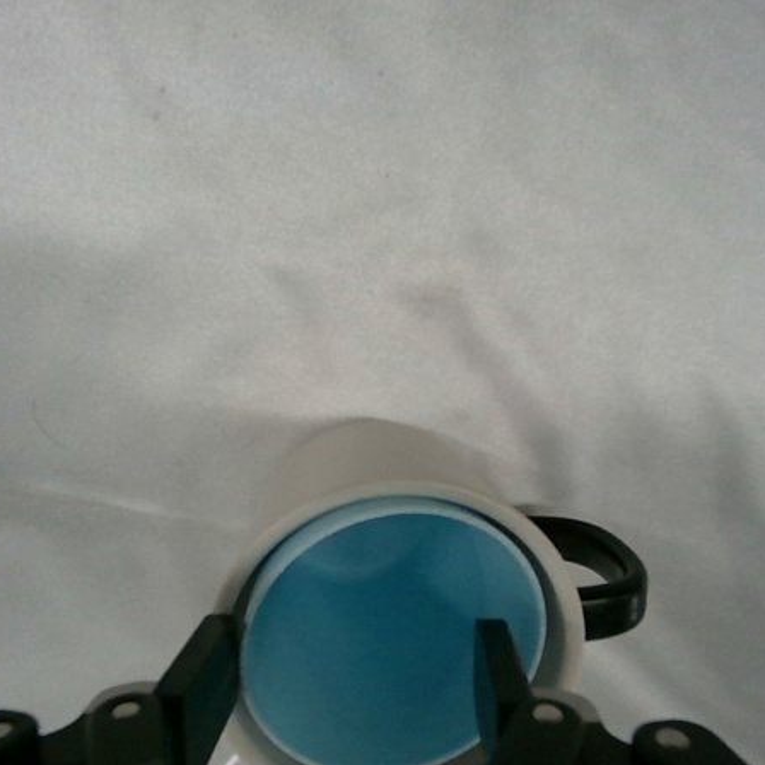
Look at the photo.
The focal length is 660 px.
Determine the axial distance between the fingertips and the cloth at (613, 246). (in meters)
I'd say 0.077 meters.

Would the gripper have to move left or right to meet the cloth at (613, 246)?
Confirmed: right.

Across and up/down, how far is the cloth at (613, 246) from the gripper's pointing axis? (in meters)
Shift 0.086 meters to the right and 0.115 meters up.

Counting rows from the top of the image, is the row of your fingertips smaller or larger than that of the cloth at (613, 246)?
The row number is larger for the fingertips.

